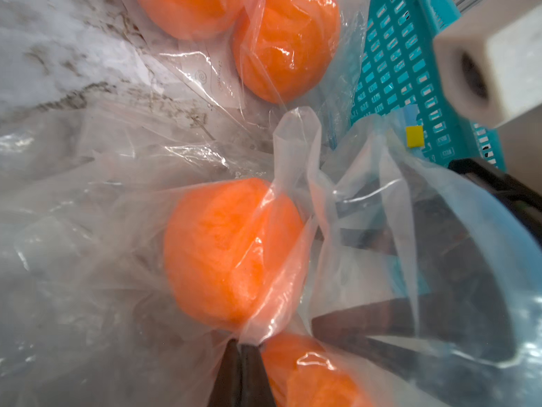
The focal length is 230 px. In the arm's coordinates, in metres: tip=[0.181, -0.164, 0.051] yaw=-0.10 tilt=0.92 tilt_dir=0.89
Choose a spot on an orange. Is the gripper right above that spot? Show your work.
Orange: at (286, 37)
Going straight down, the gripper lands at: (200, 335)
Offset right in the image ≈ 0.025 m
Offset up in the image ≈ 0.161 m
Image right, in the arm's axes = (cos(yaw), sin(yaw)) = (cos(-0.10), sin(-0.10)) = (0.995, -0.100)
Image up, in the arm's axes = (-sin(yaw), cos(yaw)) = (0.100, 0.995)
Move = offset right · image right + offset up · image up = 0.025 · (0.995, -0.100) + 0.161 · (0.100, 0.995) = (0.041, 0.158) m
New position = tip + move = (0.181, -0.164) + (0.041, 0.158) = (0.222, -0.006) m
Distance to move = √(0.041² + 0.158²) = 0.163 m
Lined up (within 0.02 m)? 0.163 ≥ 0.02, so no
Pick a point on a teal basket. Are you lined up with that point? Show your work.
Teal basket: at (399, 80)
Going straight down, the gripper lands at: (200, 335)
Offset right in the image ≈ 0.153 m
Offset up in the image ≈ 0.189 m
Image right, in the arm's axes = (cos(yaw), sin(yaw)) = (cos(-0.10), sin(-0.10)) = (0.995, -0.100)
Image up, in the arm's axes = (-sin(yaw), cos(yaw)) = (0.100, 0.995)
Move = offset right · image right + offset up · image up = 0.153 · (0.995, -0.100) + 0.189 · (0.100, 0.995) = (0.171, 0.173) m
New position = tip + move = (0.181, -0.164) + (0.171, 0.173) = (0.352, 0.009) m
Distance to move = √(0.171² + 0.173²) = 0.243 m
Lined up (within 0.02 m)? 0.243 ≥ 0.02, so no
